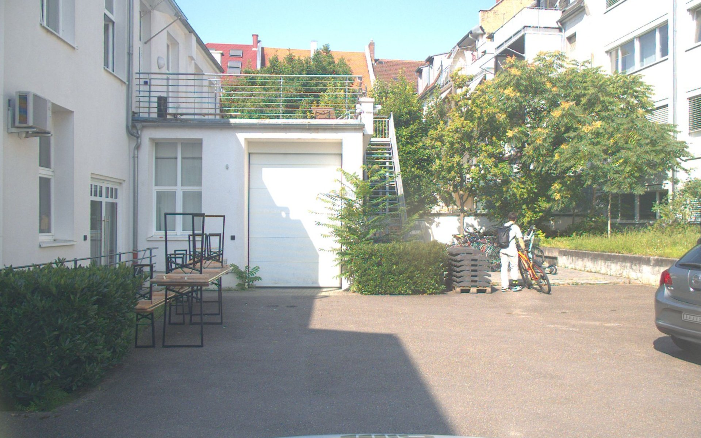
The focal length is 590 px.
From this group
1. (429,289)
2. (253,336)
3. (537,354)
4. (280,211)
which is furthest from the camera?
(280,211)

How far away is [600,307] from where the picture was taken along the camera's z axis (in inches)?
441

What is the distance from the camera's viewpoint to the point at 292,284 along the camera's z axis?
15433 mm

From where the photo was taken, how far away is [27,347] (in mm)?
4629

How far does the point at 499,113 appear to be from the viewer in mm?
21693

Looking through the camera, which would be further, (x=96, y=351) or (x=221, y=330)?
(x=221, y=330)

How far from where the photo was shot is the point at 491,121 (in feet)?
69.8

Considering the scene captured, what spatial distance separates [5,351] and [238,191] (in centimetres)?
1022

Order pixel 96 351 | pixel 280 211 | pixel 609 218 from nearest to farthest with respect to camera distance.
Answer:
pixel 96 351 → pixel 280 211 → pixel 609 218

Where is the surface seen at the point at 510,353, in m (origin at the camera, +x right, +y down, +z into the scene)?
(1.82, 1.55, 6.98)

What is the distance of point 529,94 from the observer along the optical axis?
2213cm

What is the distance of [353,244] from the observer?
14.0 metres

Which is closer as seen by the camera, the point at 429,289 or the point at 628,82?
the point at 429,289

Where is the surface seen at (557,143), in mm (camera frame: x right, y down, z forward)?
(7911, -2707, 23134)

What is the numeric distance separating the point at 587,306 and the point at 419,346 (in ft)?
17.9

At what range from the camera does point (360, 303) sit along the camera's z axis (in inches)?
442

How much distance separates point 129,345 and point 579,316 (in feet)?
24.8

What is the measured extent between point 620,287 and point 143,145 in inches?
475

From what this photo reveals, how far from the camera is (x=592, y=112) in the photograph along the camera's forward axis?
21529 millimetres

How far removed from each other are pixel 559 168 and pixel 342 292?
10.5 metres

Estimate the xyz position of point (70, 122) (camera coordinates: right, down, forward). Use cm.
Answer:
(-550, -171, 1135)

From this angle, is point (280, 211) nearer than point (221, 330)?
No

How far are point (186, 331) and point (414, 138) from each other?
63.3ft
